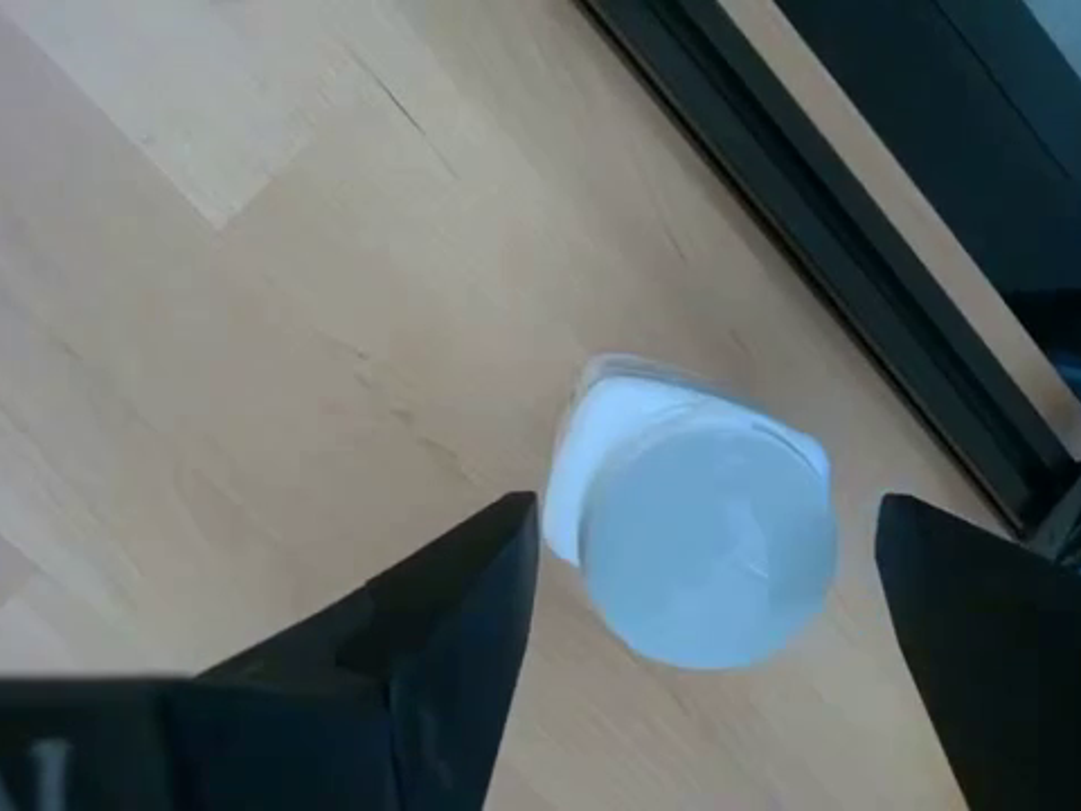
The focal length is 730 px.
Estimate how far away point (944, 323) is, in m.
0.169
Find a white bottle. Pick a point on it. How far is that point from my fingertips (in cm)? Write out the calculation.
Where the fingertips would meet: pixel (713, 525), depth ≈ 10.9 cm
White bottle: pixel (690, 517), depth ≈ 10.7 cm
Forward = object depth − fingertip depth = 10.7 − 10.9 = -0.2 cm
Right of the fingertips ≈ -0.3 cm
Down from the fingertips ≈ -0.1 cm
Total distance = √(forward² + right² + down²) = √((-0.2)² + (-0.3)² + (-0.1)²) = 0.4 cm
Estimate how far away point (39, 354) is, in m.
0.175
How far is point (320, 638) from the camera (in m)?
0.063
